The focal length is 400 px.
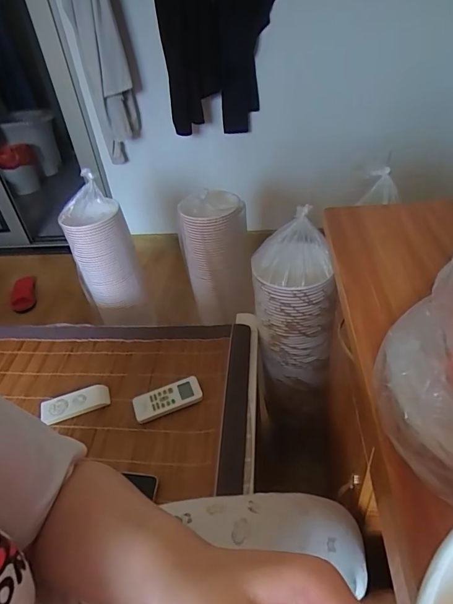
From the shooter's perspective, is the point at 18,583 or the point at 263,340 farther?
the point at 263,340

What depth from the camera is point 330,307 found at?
804 millimetres

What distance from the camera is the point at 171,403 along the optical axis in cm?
75.7

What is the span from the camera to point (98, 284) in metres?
1.170

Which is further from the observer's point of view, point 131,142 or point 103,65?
point 131,142

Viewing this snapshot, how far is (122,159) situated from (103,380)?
4.057ft

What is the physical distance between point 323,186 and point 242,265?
55.2 cm

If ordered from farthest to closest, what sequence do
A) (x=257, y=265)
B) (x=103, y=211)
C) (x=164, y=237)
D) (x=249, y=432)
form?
(x=164, y=237)
(x=103, y=211)
(x=257, y=265)
(x=249, y=432)

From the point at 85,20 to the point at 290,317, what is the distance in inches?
53.57

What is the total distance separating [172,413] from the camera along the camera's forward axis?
0.748 meters

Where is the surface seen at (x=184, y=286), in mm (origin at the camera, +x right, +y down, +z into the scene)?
(-221, -82, 2058)

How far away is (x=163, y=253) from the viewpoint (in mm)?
1976

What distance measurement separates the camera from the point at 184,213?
1.043 m

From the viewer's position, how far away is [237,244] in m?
1.055

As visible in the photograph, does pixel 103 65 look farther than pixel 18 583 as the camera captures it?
Yes

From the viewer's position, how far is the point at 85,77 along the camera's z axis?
154.9 cm

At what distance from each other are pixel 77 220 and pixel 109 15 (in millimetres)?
872

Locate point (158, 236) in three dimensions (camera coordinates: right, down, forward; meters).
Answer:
(-0.332, -0.320, 1.917)

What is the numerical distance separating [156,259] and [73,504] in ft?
5.664

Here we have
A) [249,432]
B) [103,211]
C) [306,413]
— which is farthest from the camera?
[103,211]

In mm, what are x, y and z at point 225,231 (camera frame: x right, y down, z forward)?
(-2, -184, 1032)

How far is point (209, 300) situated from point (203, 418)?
529mm

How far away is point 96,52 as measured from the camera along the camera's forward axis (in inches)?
57.22
